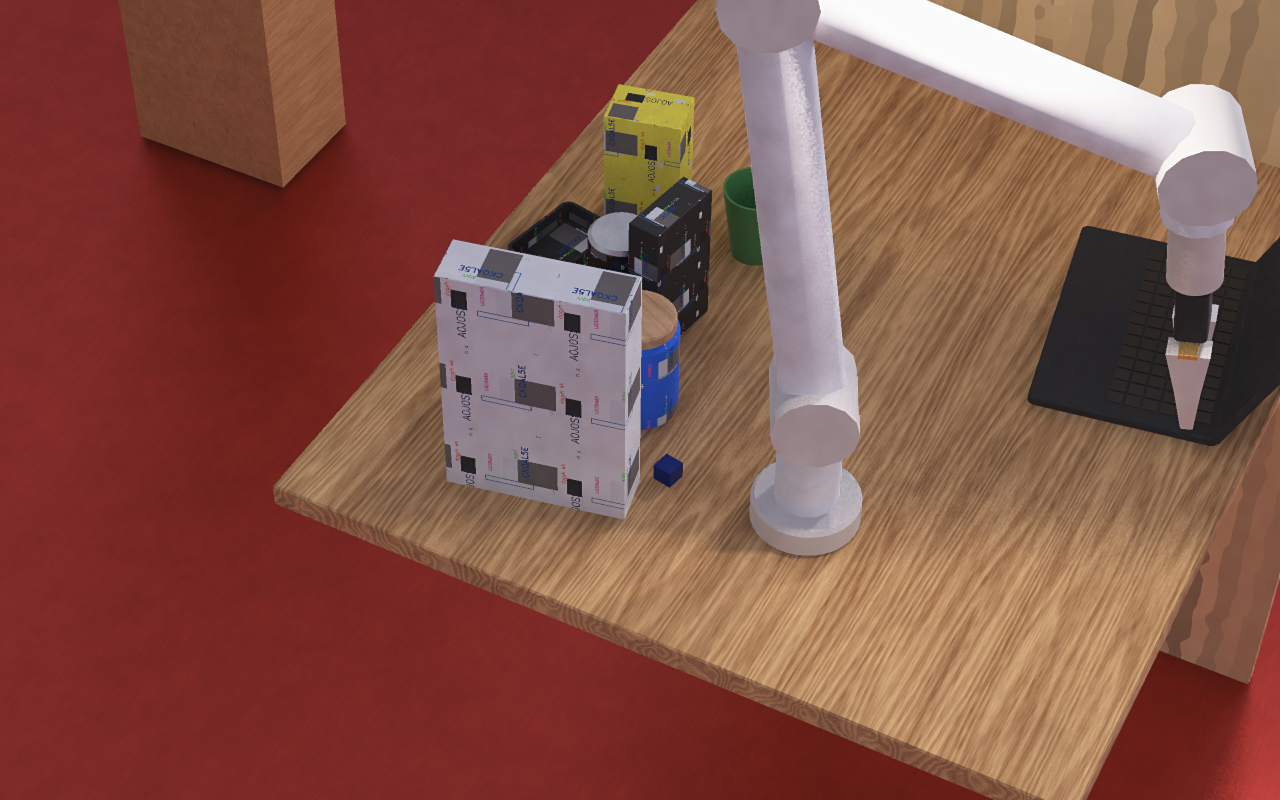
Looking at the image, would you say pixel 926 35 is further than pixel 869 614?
No

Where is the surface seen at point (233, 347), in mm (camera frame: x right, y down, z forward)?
(-666, -86, 4094)

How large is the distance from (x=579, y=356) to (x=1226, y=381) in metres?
0.756

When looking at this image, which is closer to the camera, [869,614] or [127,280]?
[869,614]

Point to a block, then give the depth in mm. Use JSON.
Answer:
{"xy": [668, 470], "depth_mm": 2613}

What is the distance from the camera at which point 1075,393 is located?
2.715m

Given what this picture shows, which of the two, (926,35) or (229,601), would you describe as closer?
(926,35)

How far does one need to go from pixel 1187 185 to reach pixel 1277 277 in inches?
23.33

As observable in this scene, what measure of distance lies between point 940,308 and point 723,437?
1.067 ft

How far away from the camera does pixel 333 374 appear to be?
4.050m

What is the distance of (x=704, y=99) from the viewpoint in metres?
3.099

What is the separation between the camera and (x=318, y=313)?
4154mm

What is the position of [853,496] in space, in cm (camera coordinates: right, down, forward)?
(22.0, 9.9, 257.1)

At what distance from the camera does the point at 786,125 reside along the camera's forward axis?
7.205 feet

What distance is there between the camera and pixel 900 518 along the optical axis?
2597mm

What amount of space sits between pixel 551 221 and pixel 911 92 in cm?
51.9

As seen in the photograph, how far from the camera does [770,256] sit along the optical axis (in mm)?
2317

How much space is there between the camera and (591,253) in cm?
275.0
